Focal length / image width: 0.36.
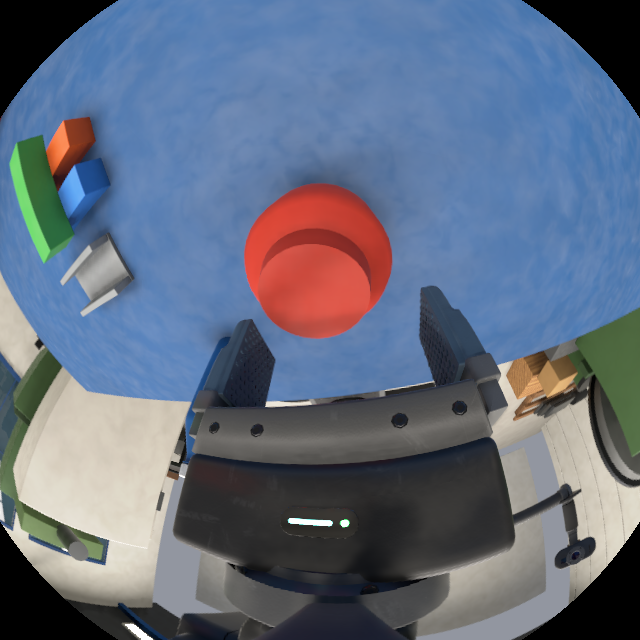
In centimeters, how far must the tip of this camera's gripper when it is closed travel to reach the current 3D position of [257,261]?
6.7

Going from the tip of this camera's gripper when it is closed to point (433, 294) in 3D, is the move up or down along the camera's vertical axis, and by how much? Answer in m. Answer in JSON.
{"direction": "up", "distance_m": 0.017}

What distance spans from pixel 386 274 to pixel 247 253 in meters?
0.10

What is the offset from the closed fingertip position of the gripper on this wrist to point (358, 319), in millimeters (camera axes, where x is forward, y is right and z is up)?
(9, 13, 5)

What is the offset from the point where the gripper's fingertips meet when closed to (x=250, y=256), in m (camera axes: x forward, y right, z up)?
(0.012, -0.057, 0.047)

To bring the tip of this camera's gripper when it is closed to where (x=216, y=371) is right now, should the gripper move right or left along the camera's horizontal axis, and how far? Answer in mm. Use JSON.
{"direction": "left", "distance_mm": 61}

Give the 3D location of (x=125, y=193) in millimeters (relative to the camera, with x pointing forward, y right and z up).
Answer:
(188, -255, 166)

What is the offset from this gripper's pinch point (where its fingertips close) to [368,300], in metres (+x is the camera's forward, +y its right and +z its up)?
(0.000, 0.017, 0.016)

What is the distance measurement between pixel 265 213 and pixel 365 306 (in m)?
0.09

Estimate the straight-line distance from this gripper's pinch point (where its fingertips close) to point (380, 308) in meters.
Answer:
0.18

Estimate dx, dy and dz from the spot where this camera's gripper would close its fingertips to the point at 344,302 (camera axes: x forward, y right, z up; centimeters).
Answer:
(0.2, 0.3, 1.5)

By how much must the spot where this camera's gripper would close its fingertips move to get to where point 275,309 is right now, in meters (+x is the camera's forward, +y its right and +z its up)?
(0.007, -0.038, 0.011)

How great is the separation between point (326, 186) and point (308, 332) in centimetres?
10.7

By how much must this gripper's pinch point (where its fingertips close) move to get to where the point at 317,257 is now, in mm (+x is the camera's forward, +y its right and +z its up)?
(-16, -12, 37)

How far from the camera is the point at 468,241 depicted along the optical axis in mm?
222

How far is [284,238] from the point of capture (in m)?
0.12

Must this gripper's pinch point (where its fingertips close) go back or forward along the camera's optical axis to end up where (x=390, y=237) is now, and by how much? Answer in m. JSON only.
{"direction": "forward", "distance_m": 0.100}

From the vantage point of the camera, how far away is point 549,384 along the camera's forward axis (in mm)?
1242

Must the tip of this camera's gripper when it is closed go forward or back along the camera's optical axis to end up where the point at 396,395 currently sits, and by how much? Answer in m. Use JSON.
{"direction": "back", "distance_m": 0.069}

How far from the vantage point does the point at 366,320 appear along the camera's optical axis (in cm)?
30.9
